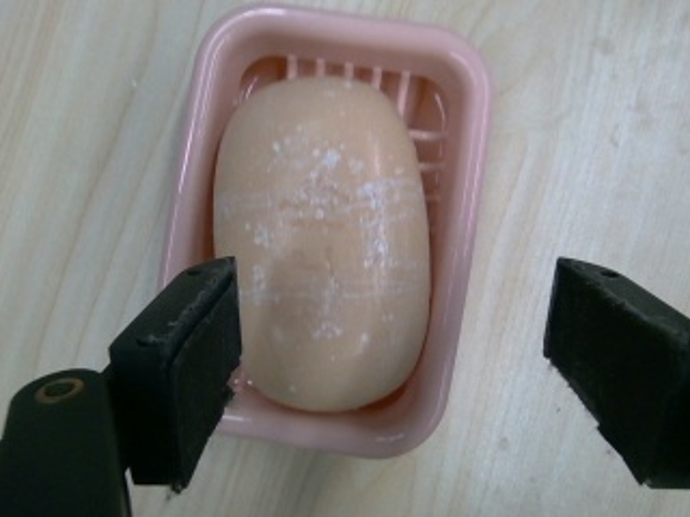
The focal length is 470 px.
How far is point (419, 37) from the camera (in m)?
0.13
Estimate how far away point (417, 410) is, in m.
0.13
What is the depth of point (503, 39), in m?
0.16
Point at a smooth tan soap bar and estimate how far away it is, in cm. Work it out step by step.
Pixel: (320, 210)
Opposite edges: (305, 80), (338, 411)
Apparent span = sqrt((338 - 305)**2 + (411 - 80)**2) = 333 px
Physical span ~ 8.9 cm
Depth = focal length * physical span / apparent span = 470 * 8.9 / 333 = 12.6 cm
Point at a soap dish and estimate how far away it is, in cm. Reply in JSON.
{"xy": [272, 44], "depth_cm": 13.8}
